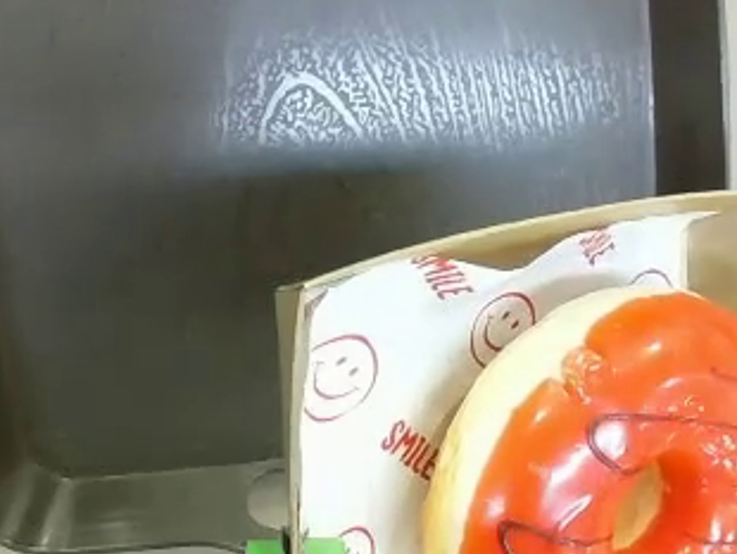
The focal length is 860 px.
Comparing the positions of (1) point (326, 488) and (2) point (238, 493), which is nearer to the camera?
(1) point (326, 488)

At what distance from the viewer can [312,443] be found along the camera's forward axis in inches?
5.79

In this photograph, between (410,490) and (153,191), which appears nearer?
(410,490)

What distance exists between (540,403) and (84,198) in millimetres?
190

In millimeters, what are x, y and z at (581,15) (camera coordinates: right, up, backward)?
(79, 97, -302)

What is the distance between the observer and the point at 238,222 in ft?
0.969

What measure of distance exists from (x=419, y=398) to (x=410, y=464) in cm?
1.3

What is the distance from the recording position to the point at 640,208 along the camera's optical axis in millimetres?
169

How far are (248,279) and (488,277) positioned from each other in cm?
15.5

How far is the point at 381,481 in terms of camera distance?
0.156m

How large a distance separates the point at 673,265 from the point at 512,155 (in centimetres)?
12.9

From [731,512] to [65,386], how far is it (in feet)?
0.740

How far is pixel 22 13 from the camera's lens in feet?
0.875

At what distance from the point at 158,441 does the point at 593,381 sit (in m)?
0.196

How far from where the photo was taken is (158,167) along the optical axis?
0.286 m

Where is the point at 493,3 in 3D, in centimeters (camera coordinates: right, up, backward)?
(4.5, 9.8, -29.6)

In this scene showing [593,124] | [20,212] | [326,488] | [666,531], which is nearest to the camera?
[326,488]

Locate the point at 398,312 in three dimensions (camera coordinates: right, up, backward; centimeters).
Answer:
(0.5, -0.6, -15.0)

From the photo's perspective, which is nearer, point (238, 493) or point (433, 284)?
point (433, 284)

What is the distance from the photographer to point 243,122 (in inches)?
11.36

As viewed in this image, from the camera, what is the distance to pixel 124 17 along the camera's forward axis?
0.274 meters

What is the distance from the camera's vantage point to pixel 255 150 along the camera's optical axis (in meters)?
0.291

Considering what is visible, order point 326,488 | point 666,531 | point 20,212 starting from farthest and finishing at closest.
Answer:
point 20,212 > point 666,531 > point 326,488
